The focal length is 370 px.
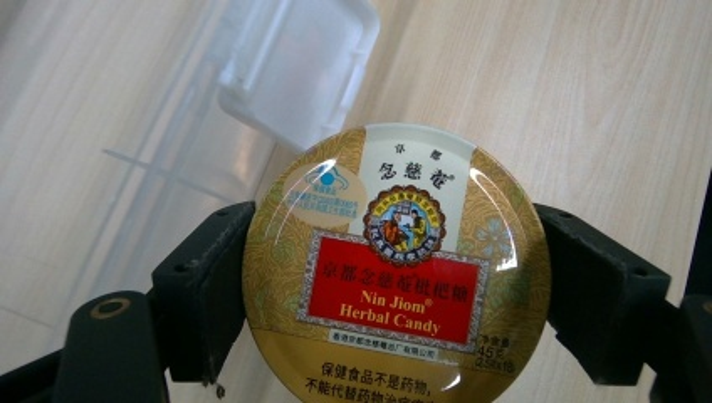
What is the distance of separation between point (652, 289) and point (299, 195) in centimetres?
6.9

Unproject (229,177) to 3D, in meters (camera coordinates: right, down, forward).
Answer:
(-0.070, -0.014, 0.201)

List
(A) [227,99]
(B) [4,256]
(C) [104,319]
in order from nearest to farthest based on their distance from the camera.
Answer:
(C) [104,319]
(A) [227,99]
(B) [4,256]

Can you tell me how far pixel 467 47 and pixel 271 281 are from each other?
19.1 cm

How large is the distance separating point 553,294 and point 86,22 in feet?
0.900

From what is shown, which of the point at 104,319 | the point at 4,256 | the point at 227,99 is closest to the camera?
the point at 104,319

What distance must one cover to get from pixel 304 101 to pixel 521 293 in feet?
0.339

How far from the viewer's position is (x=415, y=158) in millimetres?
79

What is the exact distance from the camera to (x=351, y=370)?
0.250 feet

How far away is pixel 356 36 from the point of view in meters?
0.160

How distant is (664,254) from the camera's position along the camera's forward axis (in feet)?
0.643

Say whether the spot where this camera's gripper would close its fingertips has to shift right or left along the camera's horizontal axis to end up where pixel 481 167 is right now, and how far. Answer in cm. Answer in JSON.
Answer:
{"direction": "right", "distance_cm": 1.7}

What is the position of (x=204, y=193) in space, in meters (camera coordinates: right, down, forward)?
(-0.083, -0.004, 0.199)

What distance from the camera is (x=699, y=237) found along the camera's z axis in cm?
20.0

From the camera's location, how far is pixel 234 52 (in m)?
0.108

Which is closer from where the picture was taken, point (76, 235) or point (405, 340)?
point (405, 340)

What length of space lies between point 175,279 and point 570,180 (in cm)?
20.6

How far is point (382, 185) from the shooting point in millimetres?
78

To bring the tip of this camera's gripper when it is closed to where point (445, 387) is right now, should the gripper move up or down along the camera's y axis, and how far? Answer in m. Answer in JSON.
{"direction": "down", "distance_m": 0.031}

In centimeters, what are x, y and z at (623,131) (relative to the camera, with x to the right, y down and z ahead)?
(15.2, -4.0, 20.6)

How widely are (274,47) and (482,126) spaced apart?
12.9 centimetres

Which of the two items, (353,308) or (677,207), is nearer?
(353,308)

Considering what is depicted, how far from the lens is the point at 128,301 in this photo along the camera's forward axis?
0.065 m

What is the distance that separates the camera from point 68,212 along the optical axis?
0.197m

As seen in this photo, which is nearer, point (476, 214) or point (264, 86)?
point (476, 214)

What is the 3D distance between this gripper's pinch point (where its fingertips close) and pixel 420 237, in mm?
37

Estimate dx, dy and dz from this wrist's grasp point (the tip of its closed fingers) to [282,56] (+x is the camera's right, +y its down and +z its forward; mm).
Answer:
(-36, -59, 15)
